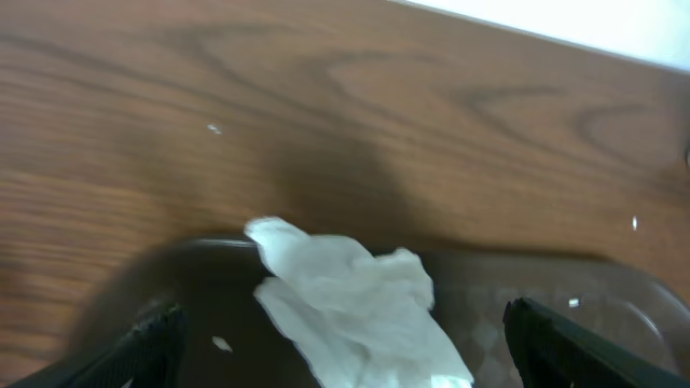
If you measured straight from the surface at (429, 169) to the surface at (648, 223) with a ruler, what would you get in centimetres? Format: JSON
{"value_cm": 16.1}
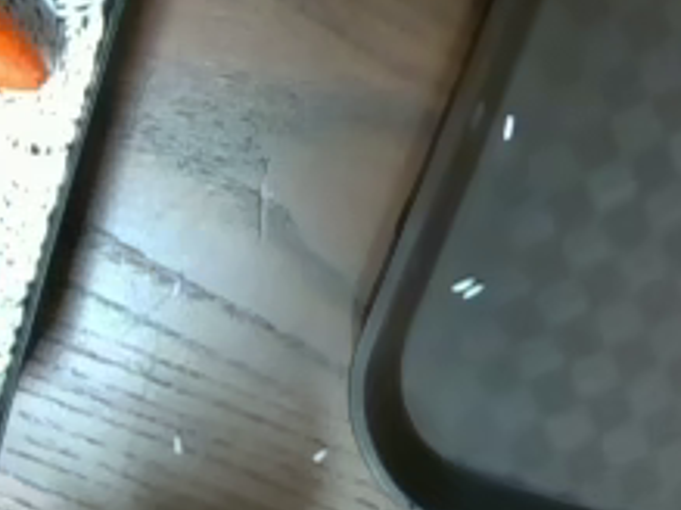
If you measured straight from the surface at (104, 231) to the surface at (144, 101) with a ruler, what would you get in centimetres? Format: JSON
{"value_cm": 3.7}
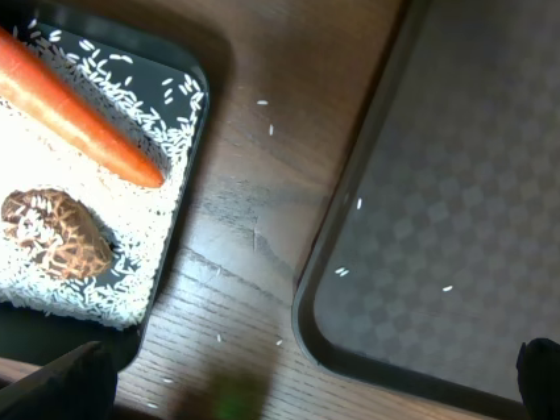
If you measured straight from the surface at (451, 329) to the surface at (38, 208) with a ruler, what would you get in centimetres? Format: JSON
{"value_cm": 27.1}
